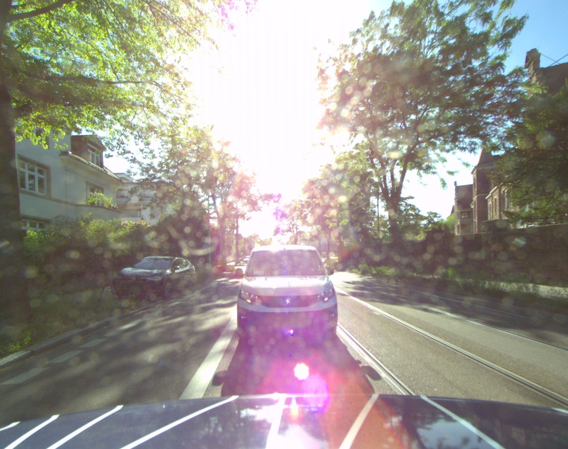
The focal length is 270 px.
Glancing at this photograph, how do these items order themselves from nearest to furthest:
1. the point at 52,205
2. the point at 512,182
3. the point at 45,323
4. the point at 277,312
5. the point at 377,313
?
the point at 277,312 → the point at 45,323 → the point at 377,313 → the point at 512,182 → the point at 52,205

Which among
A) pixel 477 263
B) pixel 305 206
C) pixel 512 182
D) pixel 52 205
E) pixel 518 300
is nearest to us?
pixel 518 300

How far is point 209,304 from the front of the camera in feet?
31.1

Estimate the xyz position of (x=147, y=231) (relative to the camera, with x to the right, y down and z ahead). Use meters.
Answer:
(-11.28, 0.67, 22.58)

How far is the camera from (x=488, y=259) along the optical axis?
1284 centimetres

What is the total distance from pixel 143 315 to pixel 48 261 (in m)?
5.05

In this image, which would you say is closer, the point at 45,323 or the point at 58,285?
the point at 45,323

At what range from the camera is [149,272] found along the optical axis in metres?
10.3

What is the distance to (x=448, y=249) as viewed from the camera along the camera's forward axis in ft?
52.4

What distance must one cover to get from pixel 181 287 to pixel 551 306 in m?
12.4

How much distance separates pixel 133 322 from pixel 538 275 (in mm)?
14415

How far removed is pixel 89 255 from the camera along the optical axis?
12886mm

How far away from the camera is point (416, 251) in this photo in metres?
19.5

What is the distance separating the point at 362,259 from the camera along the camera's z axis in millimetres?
30956

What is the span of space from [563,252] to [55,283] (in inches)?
734

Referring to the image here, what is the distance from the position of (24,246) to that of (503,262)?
21672mm

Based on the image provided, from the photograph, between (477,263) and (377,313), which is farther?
(477,263)

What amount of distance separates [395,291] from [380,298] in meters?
2.38

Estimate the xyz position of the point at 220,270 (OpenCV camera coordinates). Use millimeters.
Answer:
(-5362, 3975, 22823)

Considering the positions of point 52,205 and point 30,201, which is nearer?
point 30,201

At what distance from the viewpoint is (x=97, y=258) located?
13178 mm

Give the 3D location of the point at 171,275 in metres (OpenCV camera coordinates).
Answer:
(-4.45, 2.04, 10.56)

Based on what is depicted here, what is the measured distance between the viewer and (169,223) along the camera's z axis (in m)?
28.1
